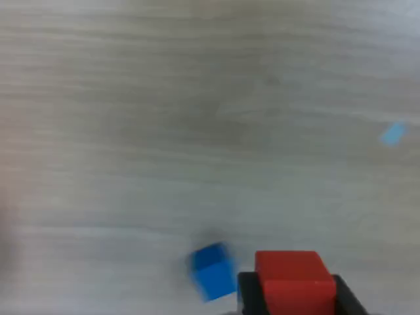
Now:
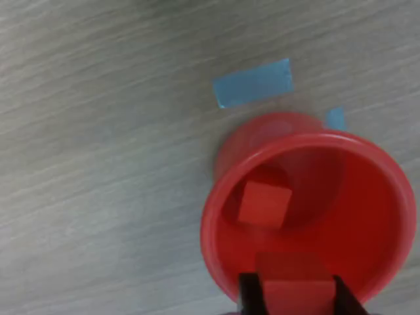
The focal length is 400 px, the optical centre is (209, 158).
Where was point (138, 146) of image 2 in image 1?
out of view
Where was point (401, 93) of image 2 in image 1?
[45, 168]
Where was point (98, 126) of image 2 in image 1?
out of view
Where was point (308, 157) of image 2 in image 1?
out of view
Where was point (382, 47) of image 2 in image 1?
[32, 124]
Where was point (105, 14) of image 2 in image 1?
out of view
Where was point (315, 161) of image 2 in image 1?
out of view
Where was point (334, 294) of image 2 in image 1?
on the gripper
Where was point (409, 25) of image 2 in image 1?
[58, 116]
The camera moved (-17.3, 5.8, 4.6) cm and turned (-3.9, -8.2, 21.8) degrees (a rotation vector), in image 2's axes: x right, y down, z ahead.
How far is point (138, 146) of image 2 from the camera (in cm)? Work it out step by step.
In image 1: out of view, so can't triangulate
Depth by eye ≈ 23.9 cm
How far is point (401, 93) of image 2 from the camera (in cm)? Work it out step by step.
In image 1: (45, 168)
Lens distortion: small
Without the rotation = (45, 168) rotated by (3.9, 8.2, -21.8) degrees = (117, 188)
Shift in x = 117 - 401 = -284 px
Pixels from centre = 117 - 209 = -92 px
Depth = (focal length × move right - pixels from centre × move ahead) / shift = (400 × (-17.3) - (-92) × 4.6) / (-284) = (-6920 - (-423.2)) / (-284) = -6496.8 / (-284) = 22.9 cm
